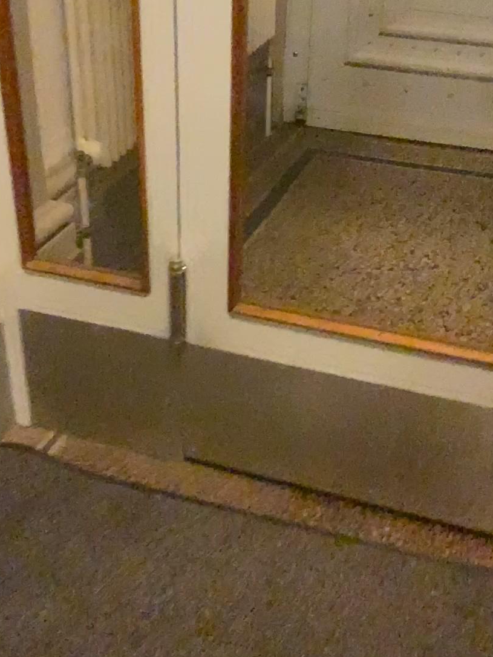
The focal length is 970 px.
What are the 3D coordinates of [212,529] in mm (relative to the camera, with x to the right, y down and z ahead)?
(-71, 408, 1967)

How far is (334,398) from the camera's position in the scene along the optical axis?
187cm

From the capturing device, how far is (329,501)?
201 cm

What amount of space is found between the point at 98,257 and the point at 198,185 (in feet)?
3.58

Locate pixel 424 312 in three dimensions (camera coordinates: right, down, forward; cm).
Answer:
(52, -5, 281)

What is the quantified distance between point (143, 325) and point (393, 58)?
231cm

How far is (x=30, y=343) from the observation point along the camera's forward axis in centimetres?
211

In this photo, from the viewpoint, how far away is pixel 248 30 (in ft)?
12.1

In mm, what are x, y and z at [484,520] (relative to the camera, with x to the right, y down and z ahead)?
(468, 378, 1911)

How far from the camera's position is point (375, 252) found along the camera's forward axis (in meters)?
3.11

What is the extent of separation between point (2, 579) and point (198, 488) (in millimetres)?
451

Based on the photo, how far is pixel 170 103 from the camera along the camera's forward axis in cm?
170

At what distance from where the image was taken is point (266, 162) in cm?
376

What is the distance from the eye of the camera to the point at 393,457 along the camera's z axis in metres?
1.91

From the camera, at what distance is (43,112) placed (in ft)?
7.94
